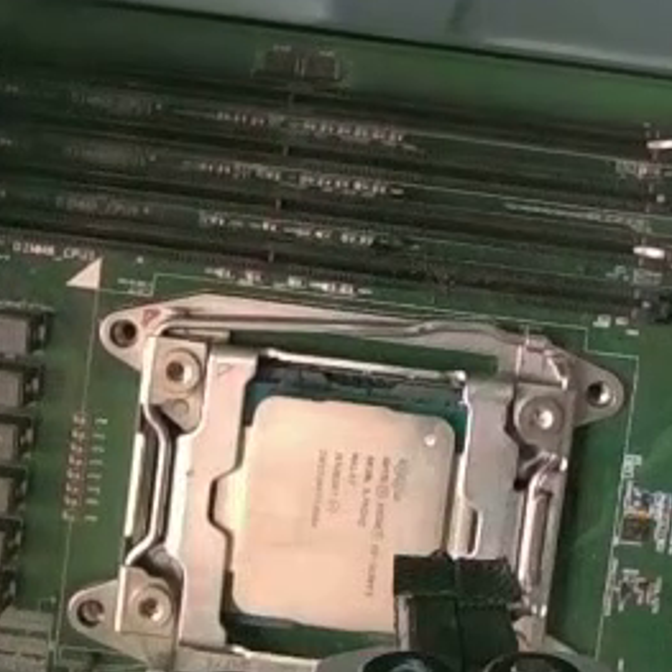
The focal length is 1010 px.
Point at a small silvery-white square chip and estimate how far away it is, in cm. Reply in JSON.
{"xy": [346, 489], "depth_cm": 19.4}
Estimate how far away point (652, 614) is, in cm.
20.4
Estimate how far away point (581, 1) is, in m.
0.150
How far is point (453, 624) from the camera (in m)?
0.130
